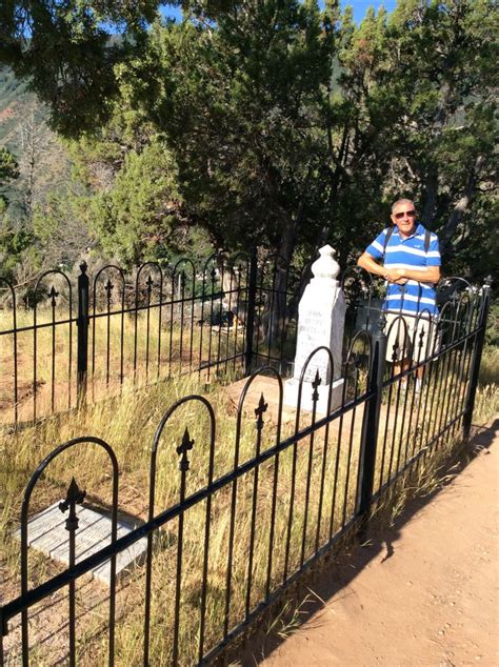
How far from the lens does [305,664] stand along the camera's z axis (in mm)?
2453

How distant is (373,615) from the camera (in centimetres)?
278

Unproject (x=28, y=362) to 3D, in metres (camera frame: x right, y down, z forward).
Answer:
(-2.62, 0.34, 7.12)

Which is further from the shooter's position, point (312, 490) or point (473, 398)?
point (473, 398)

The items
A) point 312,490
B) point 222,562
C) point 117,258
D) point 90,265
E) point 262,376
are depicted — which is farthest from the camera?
point 90,265

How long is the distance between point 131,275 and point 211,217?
9.93 ft

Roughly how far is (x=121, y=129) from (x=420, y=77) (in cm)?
514

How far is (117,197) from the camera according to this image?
1027 cm

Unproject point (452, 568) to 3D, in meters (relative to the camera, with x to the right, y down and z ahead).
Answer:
(1.08, 1.26, 3.20)

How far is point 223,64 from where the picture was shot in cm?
813

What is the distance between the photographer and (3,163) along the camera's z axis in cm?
3144

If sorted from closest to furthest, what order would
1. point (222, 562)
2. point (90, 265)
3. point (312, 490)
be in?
point (222, 562)
point (312, 490)
point (90, 265)

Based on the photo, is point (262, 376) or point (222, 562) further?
point (262, 376)

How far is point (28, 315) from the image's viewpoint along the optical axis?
935 centimetres

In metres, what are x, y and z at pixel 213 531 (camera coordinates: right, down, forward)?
(-0.19, 1.01, 3.06)

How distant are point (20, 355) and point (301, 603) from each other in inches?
222

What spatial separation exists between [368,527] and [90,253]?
12279 millimetres

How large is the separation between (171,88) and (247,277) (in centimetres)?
313

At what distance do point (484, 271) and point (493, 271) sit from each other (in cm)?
58

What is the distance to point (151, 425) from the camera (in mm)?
4430

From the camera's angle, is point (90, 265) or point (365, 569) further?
point (90, 265)

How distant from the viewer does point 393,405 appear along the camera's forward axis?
5.31 m

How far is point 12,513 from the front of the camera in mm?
3326
